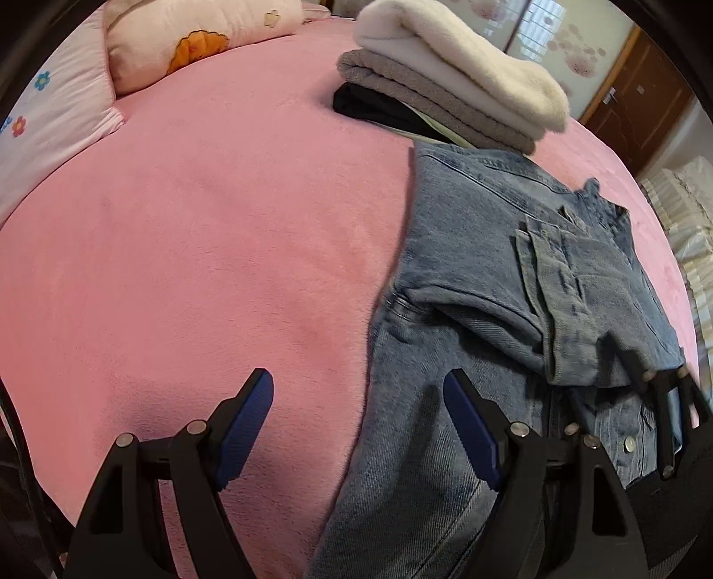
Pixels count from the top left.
Compute the depth of the spot at pixel (x=333, y=283) in camera coordinates.
A. 6.3 cm
B. 26.0 cm
C. 16.2 cm
D. 10.1 cm
Answer: C. 16.2 cm
Can you tell me which is farther away, the spot at pixel (x=275, y=338) or the spot at pixel (x=583, y=291)?
A. the spot at pixel (x=583, y=291)
B. the spot at pixel (x=275, y=338)
Answer: A. the spot at pixel (x=583, y=291)
As seen in the photo, which lies farther from the camera: the spot at pixel (x=241, y=79) or the spot at pixel (x=161, y=109)?
A. the spot at pixel (x=241, y=79)
B. the spot at pixel (x=161, y=109)
Answer: A. the spot at pixel (x=241, y=79)
Estimate how far from the lens the spot at pixel (x=518, y=401) is.
A. 47.5 cm
B. 25.7 cm
C. 87.6 cm
D. 13.9 cm
Answer: D. 13.9 cm
Tell me the distance from the viewpoint to the spot at pixel (x=406, y=362).
A. 6.6 cm
B. 29.9 cm
C. 14.1 cm
Answer: C. 14.1 cm
Taking depth into account, what's the distance between the spot at pixel (x=406, y=362) and the spot at pixel (x=583, y=291)?
A. 5.0 cm
B. 17.1 cm
C. 9.2 cm
Answer: B. 17.1 cm
Straight-line distance, the spot at pixel (x=333, y=283) to the spot at pixel (x=241, y=79)?
A. 39.4 cm
B. 67.6 cm
Answer: A. 39.4 cm
